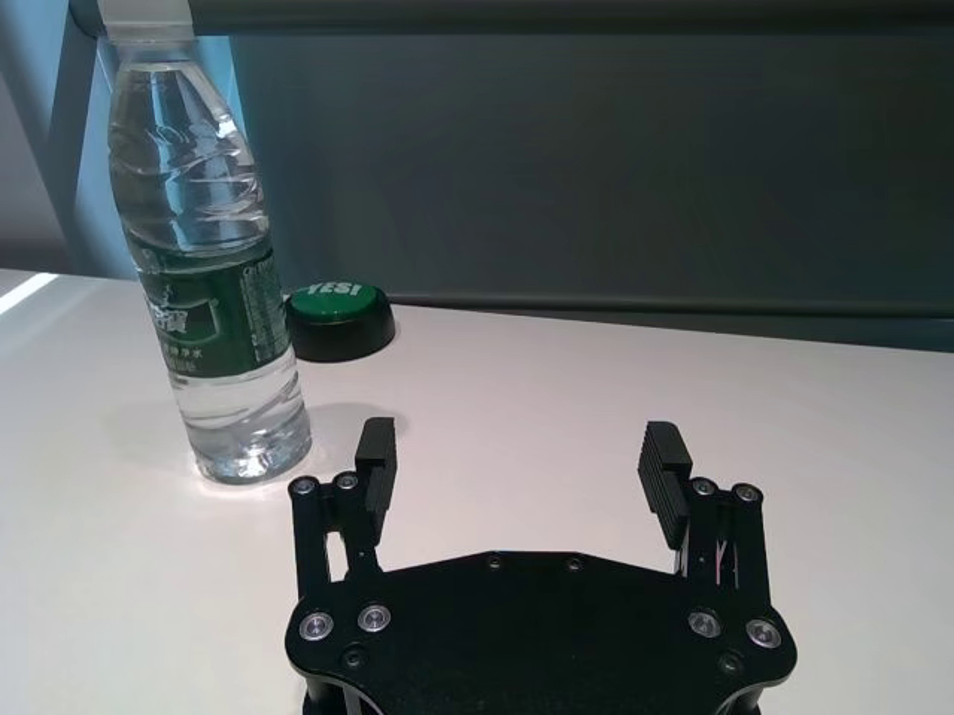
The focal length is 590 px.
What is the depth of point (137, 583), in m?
0.257
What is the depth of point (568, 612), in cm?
10.2
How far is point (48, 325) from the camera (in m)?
0.478
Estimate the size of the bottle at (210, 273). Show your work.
Actual size ≈ 20.4 cm
Opposite edges: (144, 43), (268, 476)
Apparent size = sqrt((268 - 144)^2 + (476 - 43)^2) = 450 px
